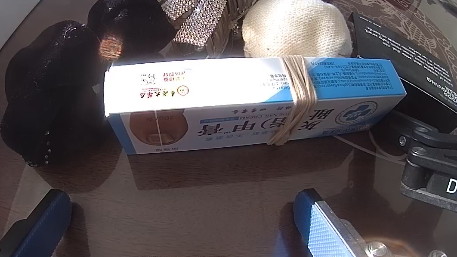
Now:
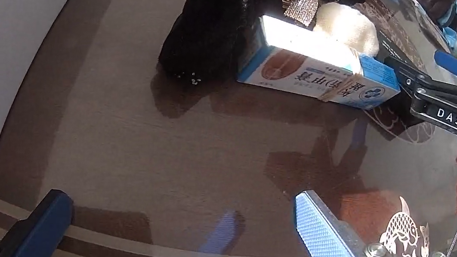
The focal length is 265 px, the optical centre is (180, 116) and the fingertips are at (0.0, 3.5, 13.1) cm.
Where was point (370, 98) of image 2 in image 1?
[357, 119]
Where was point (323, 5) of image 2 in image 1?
[256, 4]
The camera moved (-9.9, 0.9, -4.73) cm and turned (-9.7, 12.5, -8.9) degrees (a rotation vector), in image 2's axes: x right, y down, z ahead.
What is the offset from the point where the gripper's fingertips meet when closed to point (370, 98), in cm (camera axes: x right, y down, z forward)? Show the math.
Same point in image 1: (357, 119)
Lens distortion: too large to triangulate
Estimated depth ≈ 18.0 cm
Right of the camera ≈ 15.9 cm
Down from the camera ≈ -1.5 cm
Offset = (right, down, depth) − fingertips = (15.9, -1.5, 18.0) − (0.0, 3.5, 13.1) = (15.9, -5.0, 4.9) cm
Would the fingertips close on that exact spot? no
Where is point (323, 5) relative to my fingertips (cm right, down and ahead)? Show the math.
Same point in image 1: (256, 4)
Lens distortion: too large to triangulate
Estimated depth ≈ 18.4 cm
Right of the camera ≈ 11.9 cm
Down from the camera ≈ -9.2 cm
Offset = (right, down, depth) − fingertips = (11.9, -9.2, 18.4) − (0.0, 3.5, 13.1) = (11.9, -12.7, 5.3) cm
Would the fingertips close on that exact spot? no
